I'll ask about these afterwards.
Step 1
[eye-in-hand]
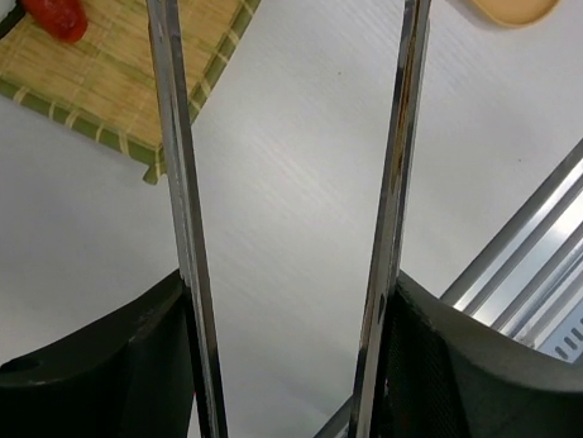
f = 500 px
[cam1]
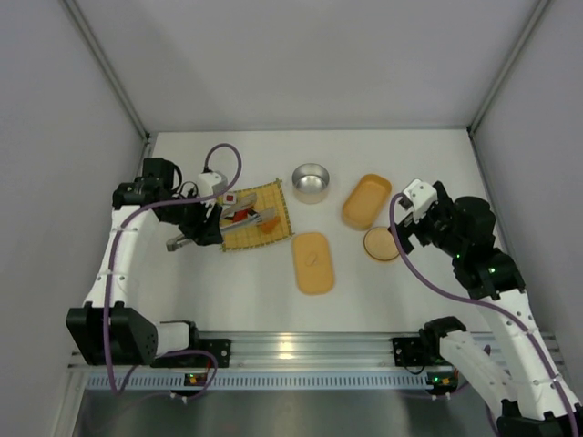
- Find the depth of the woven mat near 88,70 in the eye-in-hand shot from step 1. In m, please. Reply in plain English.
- The woven mat near 88,70 in the eye-in-hand shot from step 1 sits about 0.278 m away.
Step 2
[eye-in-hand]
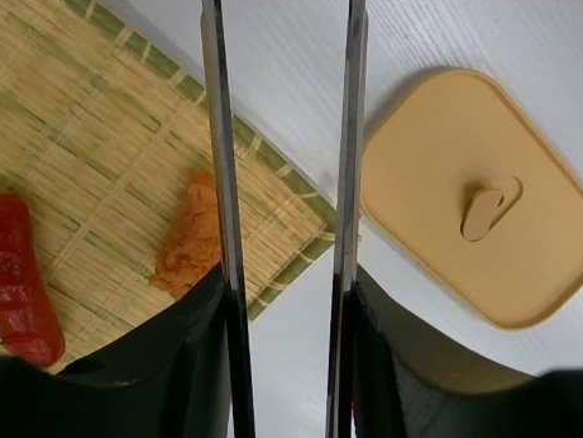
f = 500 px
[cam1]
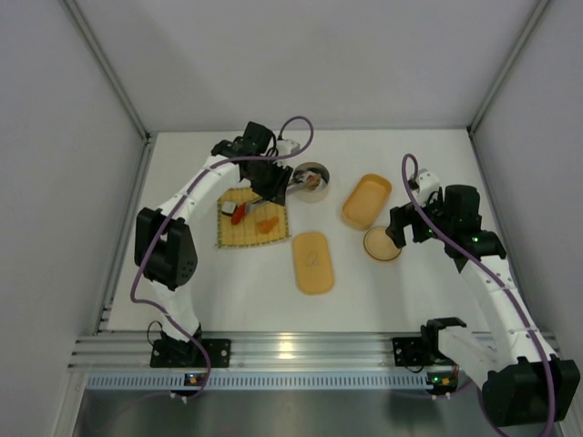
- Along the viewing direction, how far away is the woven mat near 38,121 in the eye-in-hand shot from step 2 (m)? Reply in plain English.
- Around 0.230 m.
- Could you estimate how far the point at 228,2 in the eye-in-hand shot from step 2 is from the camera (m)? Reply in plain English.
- It's 0.234 m away.
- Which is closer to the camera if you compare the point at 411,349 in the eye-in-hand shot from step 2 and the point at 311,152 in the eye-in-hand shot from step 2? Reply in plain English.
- Should be the point at 411,349 in the eye-in-hand shot from step 2.
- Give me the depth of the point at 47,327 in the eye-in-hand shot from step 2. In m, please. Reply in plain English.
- Estimated at 0.244 m.
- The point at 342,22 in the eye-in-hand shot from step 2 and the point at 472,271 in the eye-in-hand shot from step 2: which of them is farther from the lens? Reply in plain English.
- The point at 472,271 in the eye-in-hand shot from step 2, it's more distant.
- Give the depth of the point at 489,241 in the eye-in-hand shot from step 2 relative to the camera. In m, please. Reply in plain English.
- Roughly 0.310 m.
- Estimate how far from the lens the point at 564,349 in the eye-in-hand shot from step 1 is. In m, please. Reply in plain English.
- About 0.416 m from the camera.
